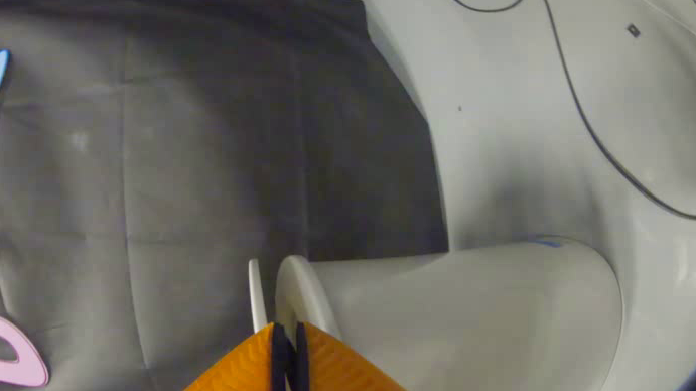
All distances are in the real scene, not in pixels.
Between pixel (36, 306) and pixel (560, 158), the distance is 97.1cm.
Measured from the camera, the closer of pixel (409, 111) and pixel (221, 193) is pixel (221, 193).
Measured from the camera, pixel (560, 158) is 33.6cm away.
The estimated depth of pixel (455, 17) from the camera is 48.7cm.
